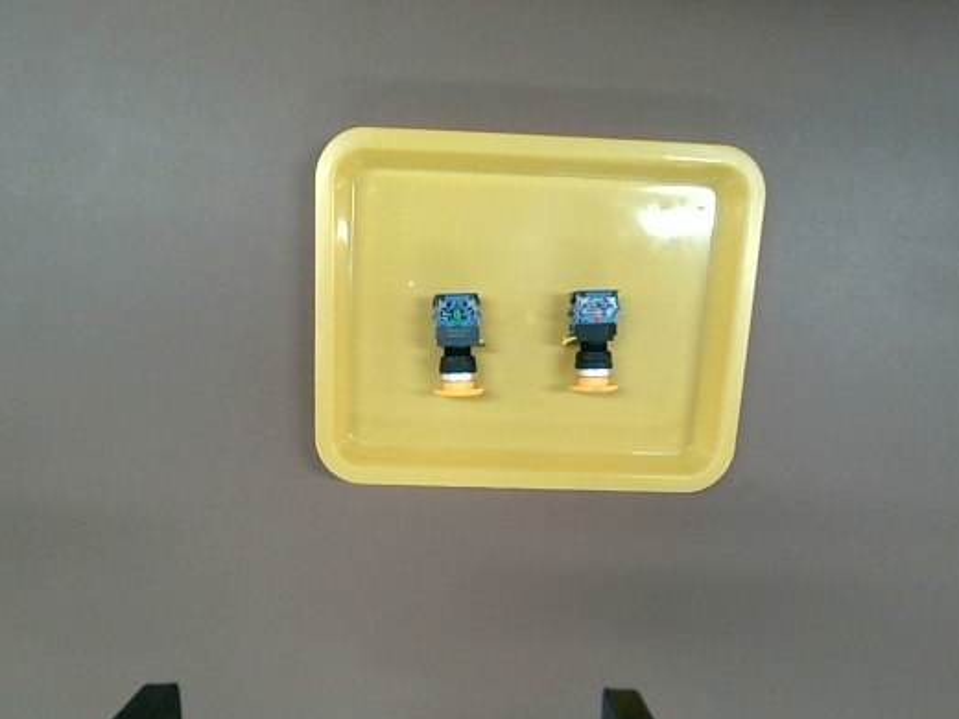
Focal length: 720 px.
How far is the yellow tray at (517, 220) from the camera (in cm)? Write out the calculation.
Real size: about 33.0 cm
Opposite edges: (316, 303), (747, 322)
Size in pixels = sqrt((747 - 316)^2 + (322 - 303)^2) = 431 px
Depth = focal length * real size / size in pixels = 720 * 33.0 / 431 = 55.1 cm
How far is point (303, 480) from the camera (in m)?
0.589
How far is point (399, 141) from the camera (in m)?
0.513
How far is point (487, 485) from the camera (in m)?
0.572
